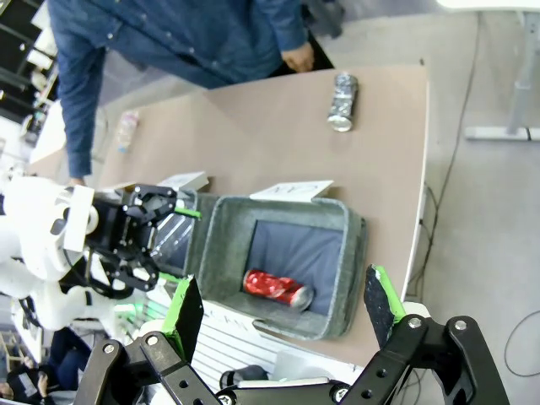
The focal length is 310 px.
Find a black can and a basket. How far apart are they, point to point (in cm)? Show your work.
Black can: pixel (342, 101), depth ≈ 57.9 cm
Basket: pixel (218, 245), depth ≈ 62.9 cm
Gap in the image plane ≈ 38.4 cm
Depth gap = 62.9 - 57.9 = 5.0 cm
Straight-line distance = sqrt(gap in the image plane^2 + depth gap^2) = sqrt(38.4^2 + 5.0^2) = 38.7 cm
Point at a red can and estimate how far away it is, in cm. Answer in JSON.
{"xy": [274, 288], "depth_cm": 55.3}
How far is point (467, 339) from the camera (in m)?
0.079
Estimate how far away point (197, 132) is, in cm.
87.1
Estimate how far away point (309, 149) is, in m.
0.648
